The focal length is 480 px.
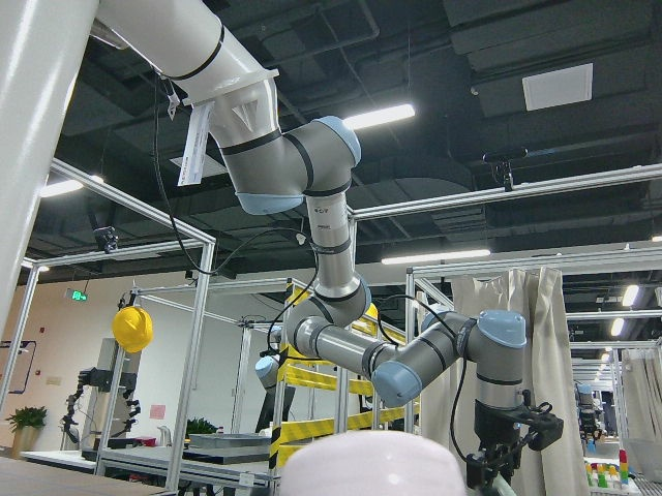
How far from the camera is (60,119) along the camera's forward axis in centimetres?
50.0

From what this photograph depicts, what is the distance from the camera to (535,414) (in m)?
0.779

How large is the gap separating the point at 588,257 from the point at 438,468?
6.287ft

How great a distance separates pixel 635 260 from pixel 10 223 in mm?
1944

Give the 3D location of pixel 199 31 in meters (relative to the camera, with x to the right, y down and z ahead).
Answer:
(-0.193, -0.311, 0.692)

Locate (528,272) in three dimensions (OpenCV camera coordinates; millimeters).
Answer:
(775, 103, 1894)

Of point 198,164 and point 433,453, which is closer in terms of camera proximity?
point 433,453

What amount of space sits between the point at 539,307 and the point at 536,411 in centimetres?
109.7

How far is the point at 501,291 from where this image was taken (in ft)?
6.318

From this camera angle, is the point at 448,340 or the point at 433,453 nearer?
the point at 433,453

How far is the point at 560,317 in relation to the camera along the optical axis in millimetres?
1775

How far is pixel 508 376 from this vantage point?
2.567ft

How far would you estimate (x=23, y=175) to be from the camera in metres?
0.450

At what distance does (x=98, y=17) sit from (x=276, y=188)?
0.363 m

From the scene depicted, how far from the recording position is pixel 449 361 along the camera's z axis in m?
0.856

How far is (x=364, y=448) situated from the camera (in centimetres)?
15.0

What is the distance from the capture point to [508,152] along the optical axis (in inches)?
54.61

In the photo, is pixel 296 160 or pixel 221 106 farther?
pixel 296 160

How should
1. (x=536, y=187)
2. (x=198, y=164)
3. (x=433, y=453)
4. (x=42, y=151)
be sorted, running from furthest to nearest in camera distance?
(x=536, y=187)
(x=198, y=164)
(x=42, y=151)
(x=433, y=453)

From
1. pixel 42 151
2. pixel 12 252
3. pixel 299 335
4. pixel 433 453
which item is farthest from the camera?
pixel 299 335

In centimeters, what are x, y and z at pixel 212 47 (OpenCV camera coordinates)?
(-17.9, -29.9, 71.6)

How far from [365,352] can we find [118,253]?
5.327 ft

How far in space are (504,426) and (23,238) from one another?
73.3cm
